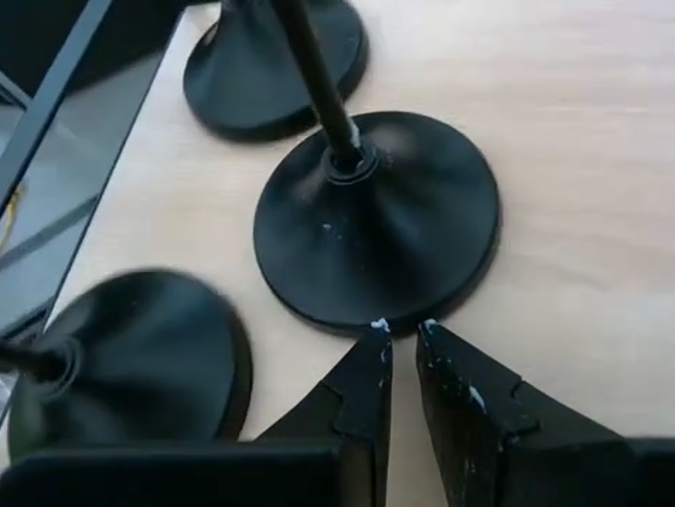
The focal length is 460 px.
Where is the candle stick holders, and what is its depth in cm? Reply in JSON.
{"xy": [375, 218], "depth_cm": 12.4}
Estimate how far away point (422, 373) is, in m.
0.10
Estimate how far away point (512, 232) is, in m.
0.12
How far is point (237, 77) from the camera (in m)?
0.17
